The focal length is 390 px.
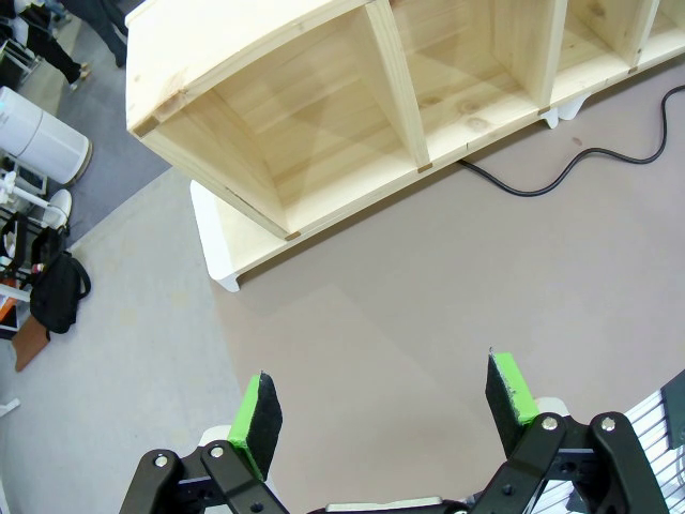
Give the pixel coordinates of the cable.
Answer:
(558, 181)

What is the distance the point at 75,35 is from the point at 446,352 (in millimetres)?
4931

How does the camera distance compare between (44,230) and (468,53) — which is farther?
(44,230)

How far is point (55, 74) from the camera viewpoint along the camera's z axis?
9.696ft

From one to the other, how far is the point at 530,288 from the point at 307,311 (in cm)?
30.0

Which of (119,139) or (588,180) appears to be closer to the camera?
(588,180)

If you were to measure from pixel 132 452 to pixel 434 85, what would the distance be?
1942 millimetres

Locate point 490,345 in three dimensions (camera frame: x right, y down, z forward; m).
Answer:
(0.184, 0.102, 0.451)

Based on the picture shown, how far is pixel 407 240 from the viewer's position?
0.517 metres

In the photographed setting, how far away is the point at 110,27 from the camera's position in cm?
200.8

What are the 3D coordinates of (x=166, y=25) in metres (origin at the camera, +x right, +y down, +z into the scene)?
(-0.156, -0.210, 0.273)

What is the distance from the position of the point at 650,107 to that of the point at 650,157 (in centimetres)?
10.2

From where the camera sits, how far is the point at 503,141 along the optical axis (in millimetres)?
508

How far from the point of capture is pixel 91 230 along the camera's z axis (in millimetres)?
1976

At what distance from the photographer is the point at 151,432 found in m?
1.527

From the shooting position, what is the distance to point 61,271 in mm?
1814

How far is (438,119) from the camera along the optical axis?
47.2 centimetres

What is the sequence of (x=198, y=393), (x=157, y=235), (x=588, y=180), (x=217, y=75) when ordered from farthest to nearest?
(x=157, y=235)
(x=198, y=393)
(x=588, y=180)
(x=217, y=75)
